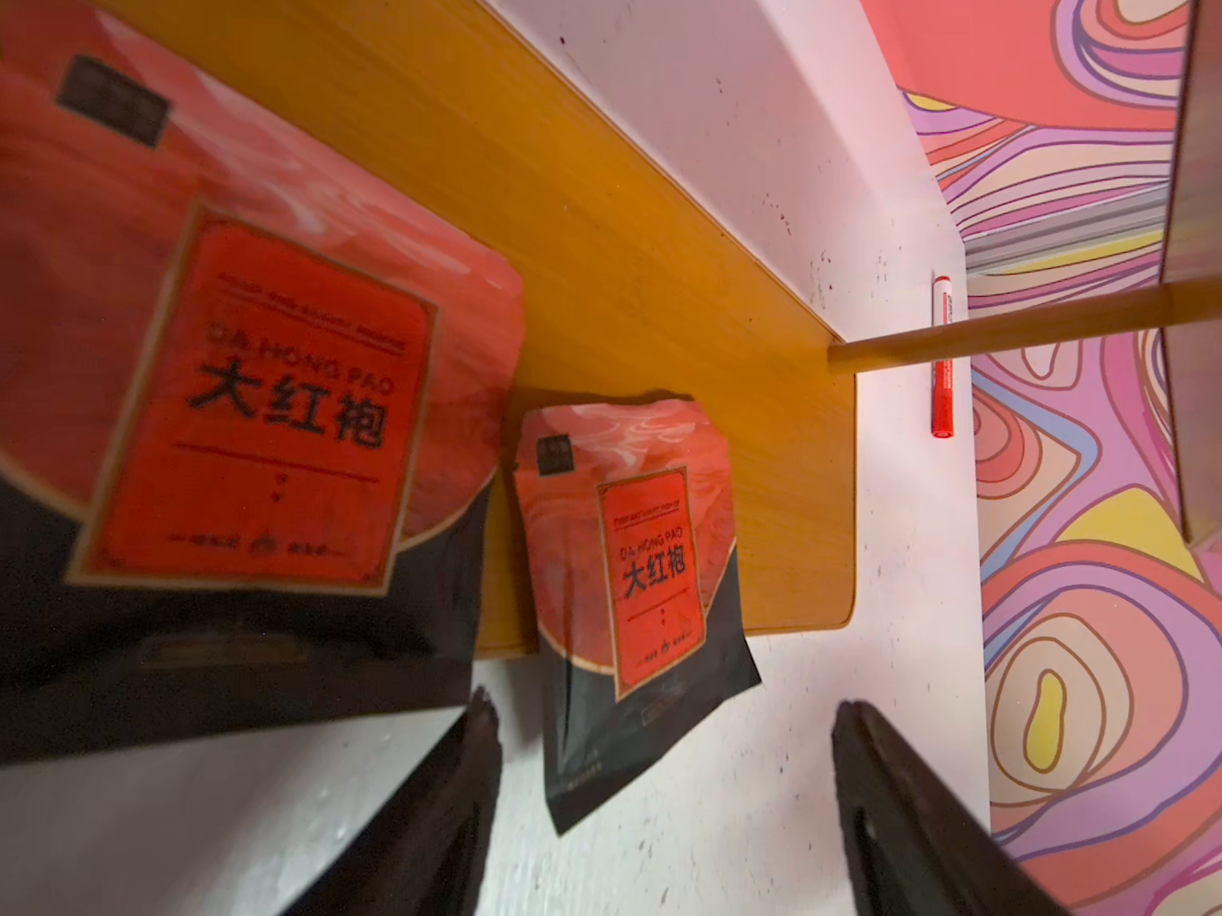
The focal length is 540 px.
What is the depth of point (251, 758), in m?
0.09
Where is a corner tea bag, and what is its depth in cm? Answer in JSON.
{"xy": [189, 357], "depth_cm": 7.5}
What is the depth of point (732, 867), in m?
0.19
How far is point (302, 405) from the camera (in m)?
0.09
